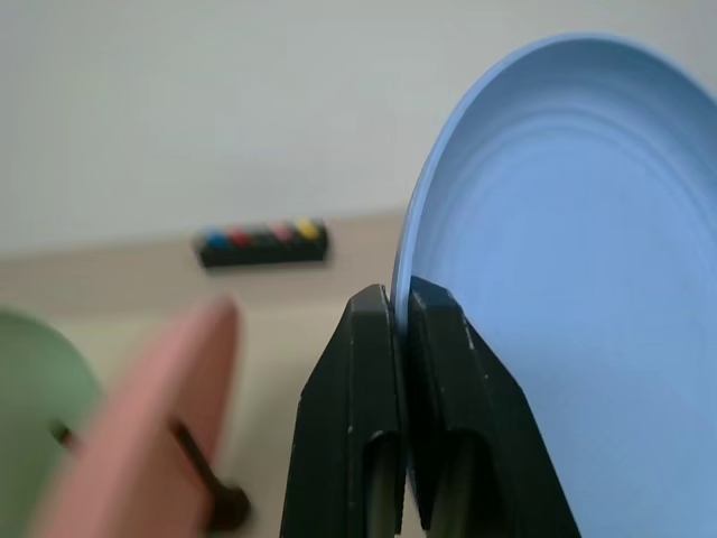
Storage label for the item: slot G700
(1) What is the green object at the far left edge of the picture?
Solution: A green plate
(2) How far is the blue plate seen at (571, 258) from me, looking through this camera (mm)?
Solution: The depth is 142 mm.
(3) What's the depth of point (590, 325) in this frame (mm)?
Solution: I'd estimate 140 mm.
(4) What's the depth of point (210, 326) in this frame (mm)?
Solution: 207 mm.
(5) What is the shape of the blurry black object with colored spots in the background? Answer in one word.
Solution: Rectangular
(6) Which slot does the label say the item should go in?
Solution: Slot G700
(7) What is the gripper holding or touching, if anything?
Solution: The gripper is holding a blue plate by its edge.
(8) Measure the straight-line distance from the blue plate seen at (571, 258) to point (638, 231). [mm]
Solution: Somewhere around 37 mm.
